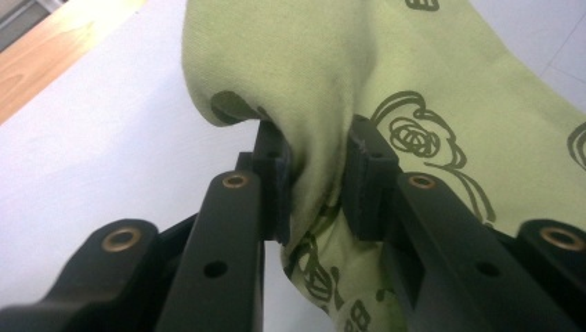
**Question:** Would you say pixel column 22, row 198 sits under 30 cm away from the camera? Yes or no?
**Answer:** Yes

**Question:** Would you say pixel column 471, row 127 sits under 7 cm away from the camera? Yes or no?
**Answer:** No

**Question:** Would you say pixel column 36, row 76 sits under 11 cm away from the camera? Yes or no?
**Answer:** No

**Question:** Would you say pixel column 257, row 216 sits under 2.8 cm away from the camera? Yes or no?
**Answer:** No

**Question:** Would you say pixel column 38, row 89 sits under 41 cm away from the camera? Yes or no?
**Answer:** Yes

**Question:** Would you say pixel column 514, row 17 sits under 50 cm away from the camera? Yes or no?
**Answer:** Yes

